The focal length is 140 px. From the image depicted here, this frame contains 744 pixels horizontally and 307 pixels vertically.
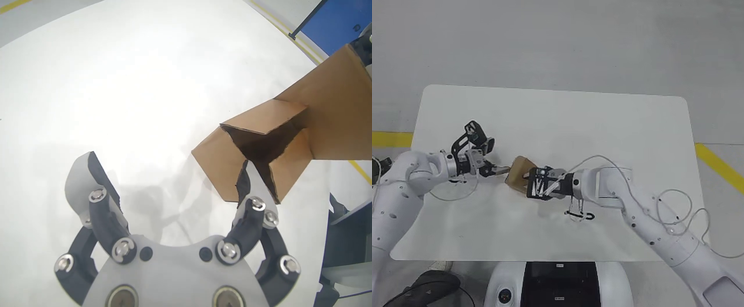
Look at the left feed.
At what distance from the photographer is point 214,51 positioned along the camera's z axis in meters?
0.281

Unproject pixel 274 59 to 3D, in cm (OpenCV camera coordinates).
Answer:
(26.4, -26.4, 36.1)

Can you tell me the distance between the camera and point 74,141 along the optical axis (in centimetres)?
14.6

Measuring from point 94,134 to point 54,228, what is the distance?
0.325 ft

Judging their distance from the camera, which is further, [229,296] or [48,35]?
[48,35]

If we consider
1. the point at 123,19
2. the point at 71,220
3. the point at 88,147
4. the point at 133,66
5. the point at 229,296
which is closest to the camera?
the point at 229,296

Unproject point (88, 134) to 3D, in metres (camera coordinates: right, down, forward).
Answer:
(-0.100, -0.024, 0.153)

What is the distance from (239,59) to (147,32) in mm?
205

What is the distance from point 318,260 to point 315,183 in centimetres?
13.7

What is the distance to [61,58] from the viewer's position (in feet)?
0.554

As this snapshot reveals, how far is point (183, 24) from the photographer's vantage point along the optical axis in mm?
278

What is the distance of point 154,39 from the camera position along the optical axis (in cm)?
23.5

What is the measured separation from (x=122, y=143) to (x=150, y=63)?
5.56 inches

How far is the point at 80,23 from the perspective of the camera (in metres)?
0.196

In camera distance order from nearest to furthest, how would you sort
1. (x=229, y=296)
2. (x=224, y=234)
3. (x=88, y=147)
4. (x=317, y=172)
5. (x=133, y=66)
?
1. (x=229, y=296)
2. (x=88, y=147)
3. (x=224, y=234)
4. (x=133, y=66)
5. (x=317, y=172)

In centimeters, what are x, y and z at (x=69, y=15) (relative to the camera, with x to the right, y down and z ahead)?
(-17.0, -22.1, 19.3)

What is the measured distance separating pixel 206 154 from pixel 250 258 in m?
0.145

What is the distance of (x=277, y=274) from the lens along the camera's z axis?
0.178 ft

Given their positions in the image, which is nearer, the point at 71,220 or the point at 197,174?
the point at 71,220

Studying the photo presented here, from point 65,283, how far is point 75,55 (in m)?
0.244

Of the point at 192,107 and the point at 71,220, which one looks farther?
the point at 192,107

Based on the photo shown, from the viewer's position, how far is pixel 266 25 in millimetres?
431

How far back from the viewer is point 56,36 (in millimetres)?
176
